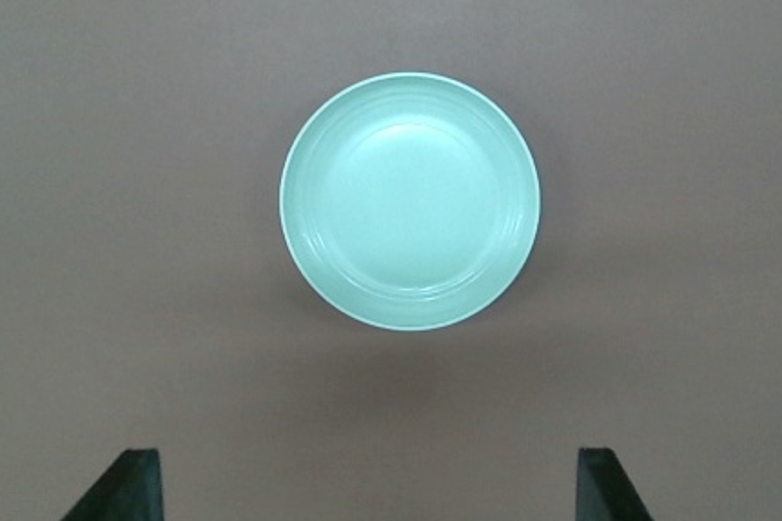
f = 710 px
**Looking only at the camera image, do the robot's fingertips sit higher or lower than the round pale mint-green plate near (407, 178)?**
Lower.

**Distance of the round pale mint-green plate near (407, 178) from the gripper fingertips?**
394 millimeters.

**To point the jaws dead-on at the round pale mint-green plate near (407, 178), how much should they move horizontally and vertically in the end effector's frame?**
3 millimeters to the right; 42 millimeters up.

